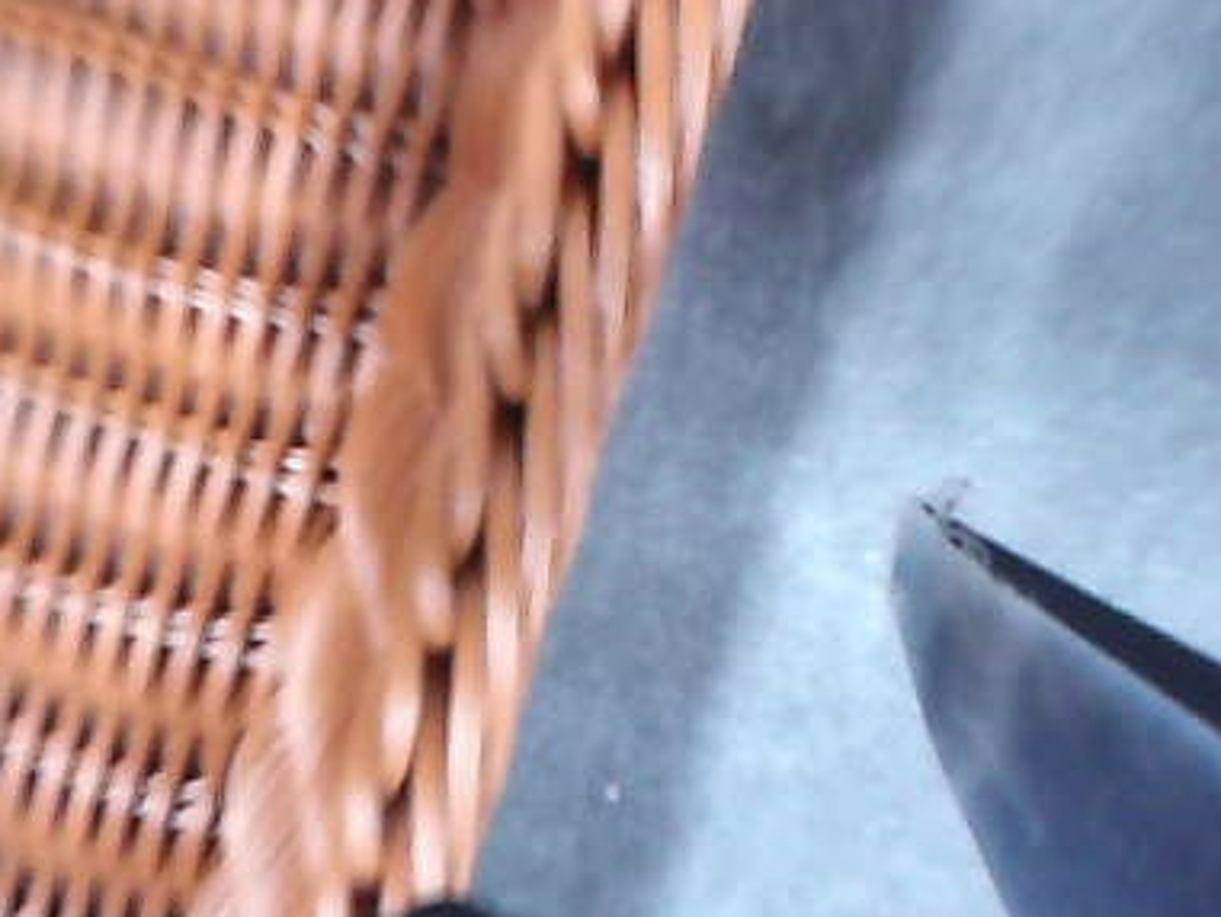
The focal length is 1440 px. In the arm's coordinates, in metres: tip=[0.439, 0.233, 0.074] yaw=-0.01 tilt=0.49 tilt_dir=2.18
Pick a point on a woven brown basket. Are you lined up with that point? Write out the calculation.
Woven brown basket: at (65, 1)
Where the gripper would land: (428, 530)
Offset right in the picture ≈ -0.063 m
Offset up in the picture ≈ 0.059 m
Picture right, in the arm's axes = (cos(yaw), sin(yaw)) = (cos(-0.01), sin(-0.01)) = (1.000, -0.010)
Picture up, in the arm's axes = (-sin(yaw), cos(yaw)) = (0.010, 1.000)
Move = offset right × picture right + offset up × picture up = -0.063 × (1.000, -0.010) + 0.059 × (0.010, 1.000) = (-0.062, 0.060) m
Goal = tip + move = (0.439, 0.233) + (-0.062, 0.060) = (0.377, 0.293) m
Distance to move = √((-0.062)² + 0.060²) = 0.086 m
Lined up (within 0.02 m)? 0.086 ≥ 0.02, so no
